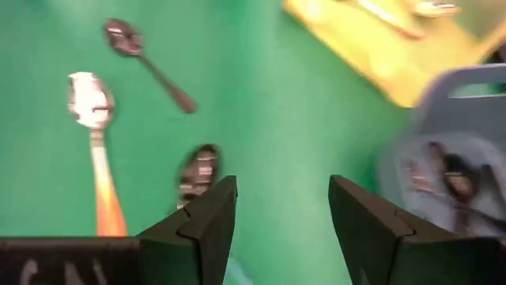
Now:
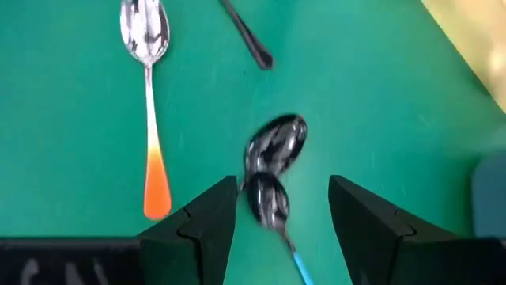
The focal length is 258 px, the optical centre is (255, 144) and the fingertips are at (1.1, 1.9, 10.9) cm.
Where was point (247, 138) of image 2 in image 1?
[179, 170]
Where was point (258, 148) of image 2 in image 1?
[186, 177]
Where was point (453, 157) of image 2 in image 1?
[357, 150]
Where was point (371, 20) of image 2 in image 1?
[274, 58]
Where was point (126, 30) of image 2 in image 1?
[70, 106]
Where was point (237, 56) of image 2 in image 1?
[166, 108]
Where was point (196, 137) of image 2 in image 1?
[139, 177]
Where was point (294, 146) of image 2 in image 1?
[211, 170]
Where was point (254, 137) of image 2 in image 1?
[183, 168]
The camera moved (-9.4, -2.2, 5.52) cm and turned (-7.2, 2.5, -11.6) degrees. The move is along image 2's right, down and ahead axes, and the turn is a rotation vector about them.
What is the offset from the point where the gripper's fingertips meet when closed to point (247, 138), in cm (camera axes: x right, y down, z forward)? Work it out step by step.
Match in image 1: (179, 170)
Lens distortion: small
Without the rotation = (179, 170) rotated by (7.2, -2.5, 11.6) degrees = (166, 121)
Parallax in x = 166 - 247 = -81 px
Pixels from centre = 166 - 255 = -89 px
Depth = (focal length × move right - pixels from centre × move ahead) / parallax = (258 × (-9.4) - (-89) × 5.52) / (-81) = (-2425.2 - (-491.28)) / (-81) = -1933.92 / (-81) = 23.9 cm
Right of the camera = (x - centre x) × depth / focal length = (247 - 255) × 23.9 / 258 = -0.7 cm
Down from the camera = (y - centre y) × depth / focal length = (138 - 144) × 23.9 / 258 = -0.6 cm
From the fingertips = (right, down, depth) - fingertips = (-0.7, -0.6, 23.9) - (1.1, 1.9, 10.9) = (-1.8, -2.5, 13.0) cm
Between the fingers? no
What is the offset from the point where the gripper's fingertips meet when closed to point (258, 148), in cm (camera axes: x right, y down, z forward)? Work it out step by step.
Match in image 1: (186, 177)
Lens distortion: small
Without the rotation = (186, 177) rotated by (7.2, -2.5, 11.6) degrees = (172, 129)
Parallax in x = 172 - 258 = -86 px
Pixels from centre = 172 - 255 = -83 px
Depth = (focal length × move right - pixels from centre × move ahead) / parallax = (258 × (-9.4) - (-83) × 5.52) / (-86) = (-2425.2 - (-458.16)) / (-86) = -1967.04 / (-86) = 22.9 cm
Right of the camera = (x - centre x) × depth / focal length = (258 - 255) × 22.9 / 258 = 0.3 cm
Down from the camera = (y - centre y) × depth / focal length = (148 - 144) × 22.9 / 258 = 0.4 cm
From the fingertips = (right, down, depth) - fingertips = (0.3, 0.4, 22.9) - (1.1, 1.9, 10.9) = (-0.8, -1.5, 12.0) cm
Between the fingers? no
